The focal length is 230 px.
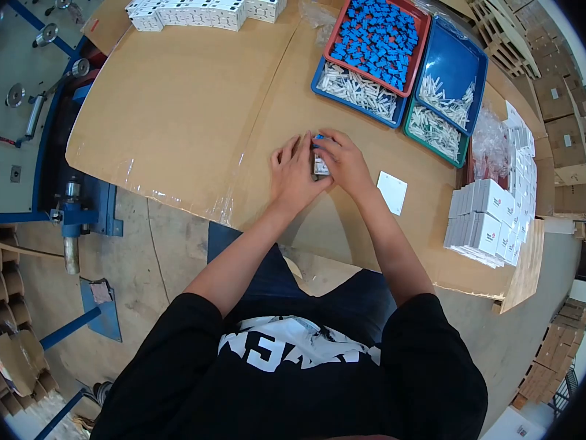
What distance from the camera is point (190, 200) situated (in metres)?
0.469

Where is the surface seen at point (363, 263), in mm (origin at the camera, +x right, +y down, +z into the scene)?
(170, 105, 514)

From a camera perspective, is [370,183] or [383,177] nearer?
[370,183]

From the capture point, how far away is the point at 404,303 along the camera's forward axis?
386mm

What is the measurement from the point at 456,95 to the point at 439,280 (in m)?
0.548

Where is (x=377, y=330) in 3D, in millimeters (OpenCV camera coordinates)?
(209, 270, 477)

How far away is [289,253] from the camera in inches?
48.68

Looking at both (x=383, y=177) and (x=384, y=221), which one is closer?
(x=384, y=221)

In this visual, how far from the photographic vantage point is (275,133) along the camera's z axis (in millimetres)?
479

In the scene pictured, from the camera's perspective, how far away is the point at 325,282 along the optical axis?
1276 millimetres

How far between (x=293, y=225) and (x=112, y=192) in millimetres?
1221

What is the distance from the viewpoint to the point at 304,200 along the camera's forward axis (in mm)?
445

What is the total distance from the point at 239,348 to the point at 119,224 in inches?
49.97

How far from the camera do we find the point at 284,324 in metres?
0.362

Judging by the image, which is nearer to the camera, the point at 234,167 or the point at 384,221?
the point at 384,221

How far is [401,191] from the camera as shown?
516 millimetres

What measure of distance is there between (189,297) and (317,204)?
0.326 metres

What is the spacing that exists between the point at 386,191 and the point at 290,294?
1.065 ft

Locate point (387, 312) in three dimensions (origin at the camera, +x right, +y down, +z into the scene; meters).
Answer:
(0.246, 0.237, 0.509)

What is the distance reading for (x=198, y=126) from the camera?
1.557 feet

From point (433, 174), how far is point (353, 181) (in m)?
0.302
